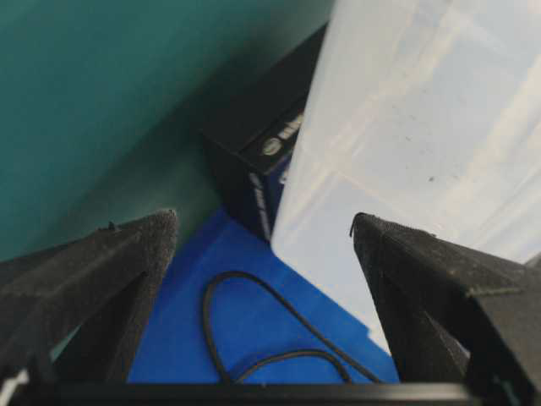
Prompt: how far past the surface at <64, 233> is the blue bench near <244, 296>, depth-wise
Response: 7.2 centimetres

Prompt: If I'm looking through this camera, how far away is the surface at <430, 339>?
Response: 12.8 centimetres

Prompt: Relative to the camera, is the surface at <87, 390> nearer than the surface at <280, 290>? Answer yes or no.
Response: Yes

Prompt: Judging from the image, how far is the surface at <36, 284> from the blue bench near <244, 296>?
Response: 25.0 centimetres

